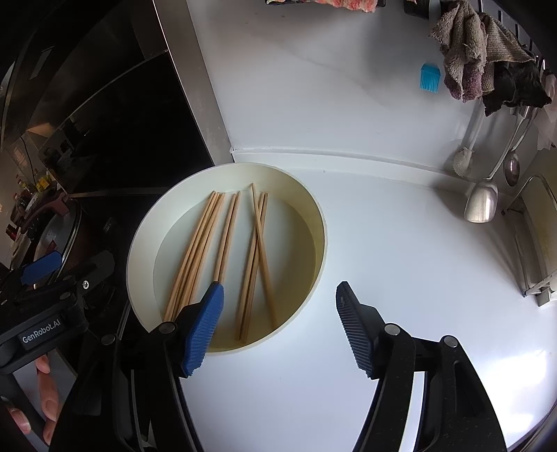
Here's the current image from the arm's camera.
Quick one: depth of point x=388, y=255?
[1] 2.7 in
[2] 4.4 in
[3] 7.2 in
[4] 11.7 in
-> [4]
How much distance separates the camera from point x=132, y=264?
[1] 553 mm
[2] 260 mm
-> [2]
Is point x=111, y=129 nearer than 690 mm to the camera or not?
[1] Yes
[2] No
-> [1]
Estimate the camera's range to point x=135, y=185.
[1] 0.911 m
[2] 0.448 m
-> [2]
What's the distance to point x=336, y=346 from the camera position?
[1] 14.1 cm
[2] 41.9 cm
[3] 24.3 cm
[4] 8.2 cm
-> [3]
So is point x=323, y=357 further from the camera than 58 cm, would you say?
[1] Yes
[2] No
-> [2]
